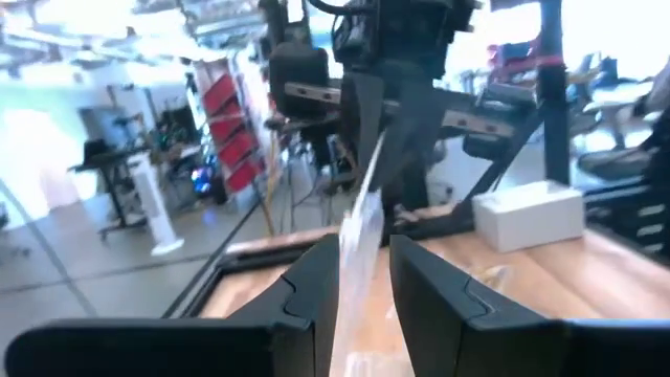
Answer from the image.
Judging by eye, the spot at (x=206, y=291) is 66.0 cm from the camera.
The estimated depth of the spot at (x=373, y=337) from the camera is 45.7 cm.
From the camera's viewpoint, the farther of the spot at (x=81, y=242) and the spot at (x=412, y=359) is the spot at (x=81, y=242).
The distance from the camera to the spot at (x=47, y=119) is 400.7 cm.
The straight-line distance between the spot at (x=206, y=291) and the spot at (x=412, y=359) is 65.6 cm.
